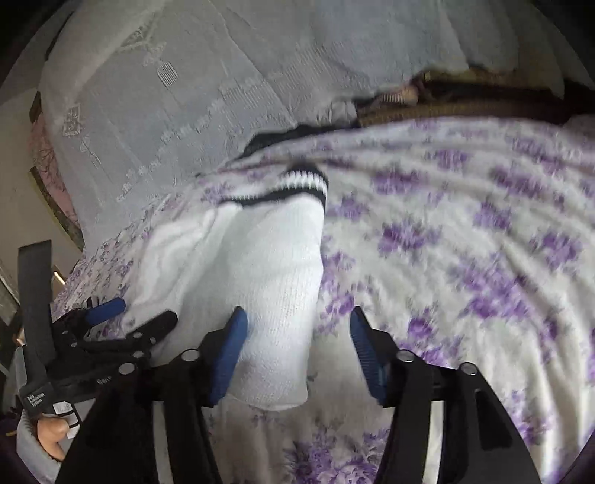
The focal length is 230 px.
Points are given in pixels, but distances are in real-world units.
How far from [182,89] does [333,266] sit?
0.633m

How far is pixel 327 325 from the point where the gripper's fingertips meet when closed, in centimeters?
3.4

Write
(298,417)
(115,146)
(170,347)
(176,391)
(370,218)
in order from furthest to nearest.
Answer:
1. (115,146)
2. (370,218)
3. (170,347)
4. (298,417)
5. (176,391)

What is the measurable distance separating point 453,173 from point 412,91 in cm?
36.1

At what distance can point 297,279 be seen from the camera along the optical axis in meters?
0.156

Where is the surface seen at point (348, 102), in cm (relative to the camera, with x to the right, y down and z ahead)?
(11.6, -35.8, 45.9)

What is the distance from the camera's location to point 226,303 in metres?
0.146

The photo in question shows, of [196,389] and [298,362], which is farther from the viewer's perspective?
[298,362]

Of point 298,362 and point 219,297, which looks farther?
point 219,297

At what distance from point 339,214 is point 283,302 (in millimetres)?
135

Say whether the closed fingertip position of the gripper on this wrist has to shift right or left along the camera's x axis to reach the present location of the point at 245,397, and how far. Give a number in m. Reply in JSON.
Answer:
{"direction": "left", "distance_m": 0.033}

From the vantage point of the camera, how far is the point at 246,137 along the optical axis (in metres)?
0.557

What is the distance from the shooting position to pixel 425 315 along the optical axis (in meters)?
0.130

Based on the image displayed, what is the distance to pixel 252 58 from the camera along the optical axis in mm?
405

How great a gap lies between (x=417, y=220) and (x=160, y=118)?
0.706 metres

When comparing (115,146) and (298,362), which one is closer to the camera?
(298,362)

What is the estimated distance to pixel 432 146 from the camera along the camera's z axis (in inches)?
9.87

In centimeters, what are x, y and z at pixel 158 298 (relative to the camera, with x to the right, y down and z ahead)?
(-13.2, 4.3, 18.4)

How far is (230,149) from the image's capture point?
58.1 cm

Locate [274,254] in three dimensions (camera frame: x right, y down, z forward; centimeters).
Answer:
(-1.9, 0.1, 16.8)

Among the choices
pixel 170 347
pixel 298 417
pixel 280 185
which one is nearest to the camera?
pixel 298 417

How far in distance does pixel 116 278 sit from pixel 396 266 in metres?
0.481

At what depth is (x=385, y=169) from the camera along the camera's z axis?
0.879 feet

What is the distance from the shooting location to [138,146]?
21.76 inches

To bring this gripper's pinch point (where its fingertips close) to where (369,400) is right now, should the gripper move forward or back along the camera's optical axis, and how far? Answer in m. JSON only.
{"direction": "back", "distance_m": 0.021}

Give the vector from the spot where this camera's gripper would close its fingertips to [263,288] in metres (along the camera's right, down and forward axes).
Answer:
(-0.024, -0.014, 0.019)

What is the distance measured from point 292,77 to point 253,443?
0.626m
